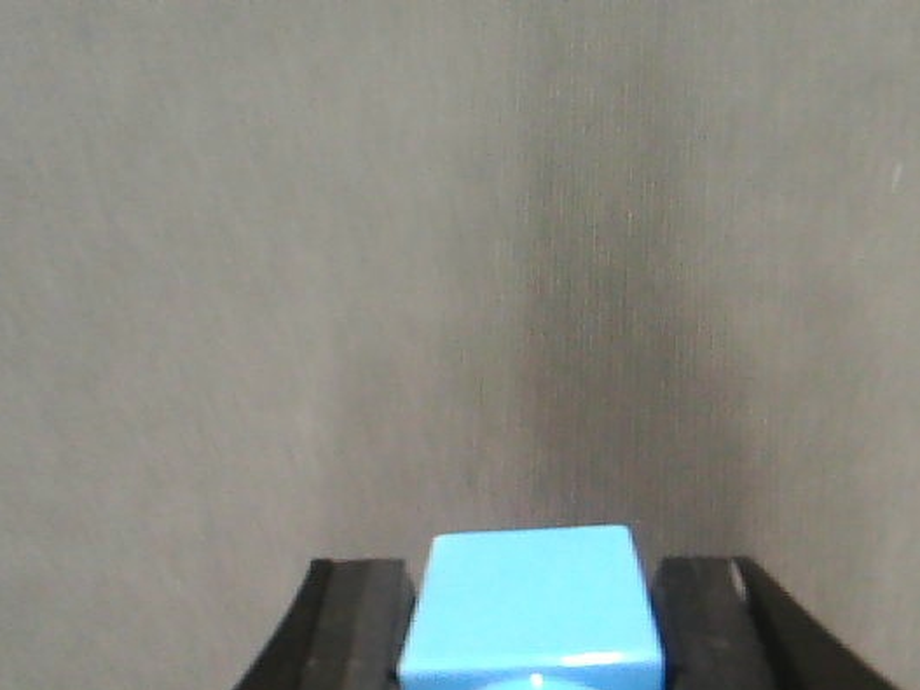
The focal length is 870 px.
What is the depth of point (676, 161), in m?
0.298
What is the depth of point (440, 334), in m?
0.291
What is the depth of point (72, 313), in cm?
30.1
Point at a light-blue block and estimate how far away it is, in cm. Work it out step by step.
Position in the image: (531, 668)
Edges: (400, 682), (662, 682)
Size in pixels = 662 - 400 = 262 px
Real size ≈ 2.7 cm
Distance from the camera = focal length × real size / size in pixels = 870 × 2.7 / 262 = 9.0 cm
